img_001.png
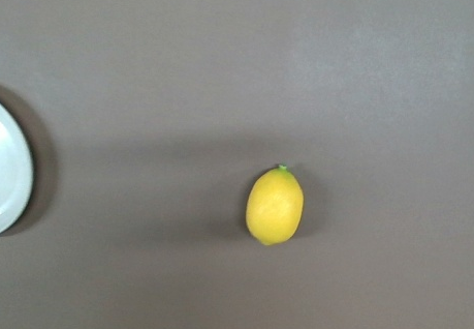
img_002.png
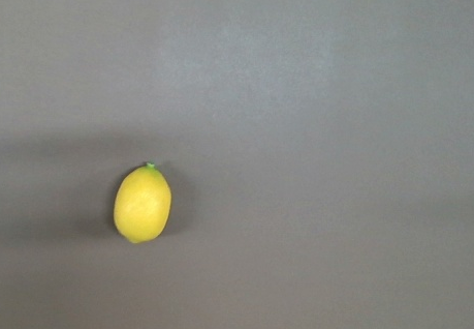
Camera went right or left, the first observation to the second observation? Right.
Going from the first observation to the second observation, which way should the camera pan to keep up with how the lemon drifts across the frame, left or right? Left.
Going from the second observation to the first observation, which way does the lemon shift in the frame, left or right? Right.
